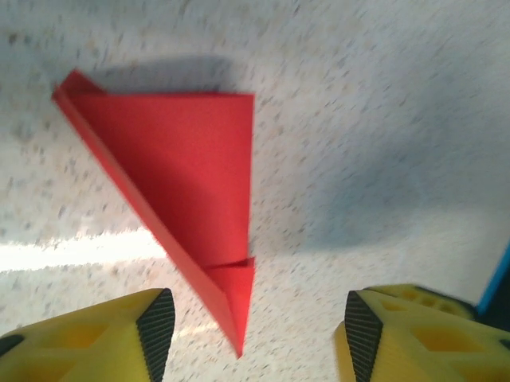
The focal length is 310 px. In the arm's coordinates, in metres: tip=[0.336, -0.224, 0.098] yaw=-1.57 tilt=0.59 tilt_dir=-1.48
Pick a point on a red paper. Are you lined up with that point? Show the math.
Red paper: pixel (174, 151)
Going straight down, the gripper lands at: (173, 207)
Gap right in the image ≈ 0.003 m
Gap up in the image ≈ 0.028 m
Image right, in the arm's axes = (cos(yaw), sin(yaw)) = (cos(-1.57), sin(-1.57)) = (0.001, -1.000)
Image up, in the arm's axes = (-sin(yaw), cos(yaw)) = (1.000, 0.001)
Move = gap right · image right + gap up · image up = 0.003 · (0.001, -1.000) + 0.028 · (1.000, 0.001) = (0.028, -0.003) m
Target = tip + move = (0.336, -0.224) + (0.028, -0.003) = (0.364, -0.227) m
Length of the move = √(0.028² + (-0.003)²) = 0.028 m
Lined up (within 0.02 m)? 0.028 ≥ 0.02, so no
